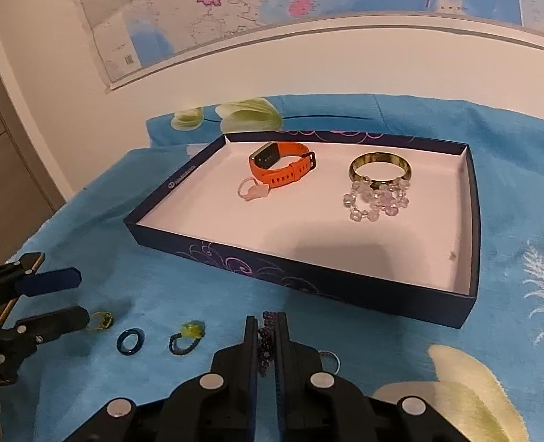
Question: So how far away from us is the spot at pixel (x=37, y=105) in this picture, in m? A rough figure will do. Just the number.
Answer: 0.84

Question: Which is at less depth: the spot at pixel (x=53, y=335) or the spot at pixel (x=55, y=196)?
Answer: spot at pixel (x=53, y=335)

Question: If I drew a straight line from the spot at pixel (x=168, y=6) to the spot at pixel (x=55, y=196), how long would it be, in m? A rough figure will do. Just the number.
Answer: 1.12

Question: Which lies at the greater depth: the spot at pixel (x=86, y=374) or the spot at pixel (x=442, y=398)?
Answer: spot at pixel (x=86, y=374)

